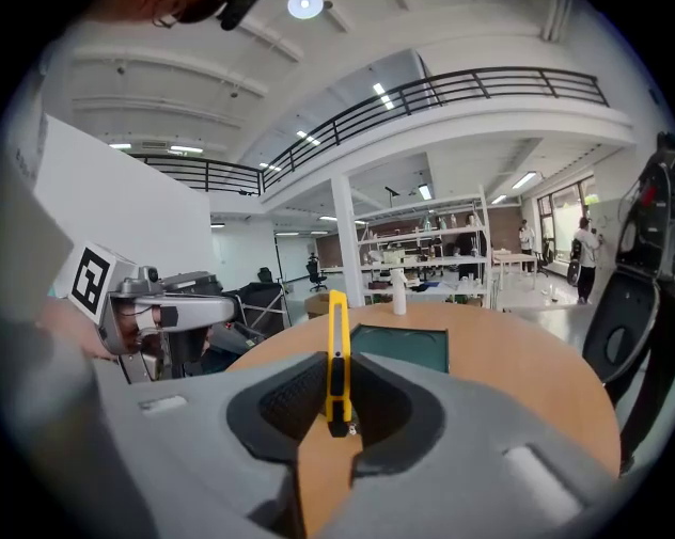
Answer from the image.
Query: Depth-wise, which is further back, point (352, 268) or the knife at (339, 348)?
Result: point (352, 268)
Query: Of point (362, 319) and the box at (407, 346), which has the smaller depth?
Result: box at (407, 346)
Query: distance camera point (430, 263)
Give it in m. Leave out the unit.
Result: 2.03
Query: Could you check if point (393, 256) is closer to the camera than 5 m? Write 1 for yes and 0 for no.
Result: 1
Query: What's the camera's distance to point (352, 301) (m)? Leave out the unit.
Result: 2.71
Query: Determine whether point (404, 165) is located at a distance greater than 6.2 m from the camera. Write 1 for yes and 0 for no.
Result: 0
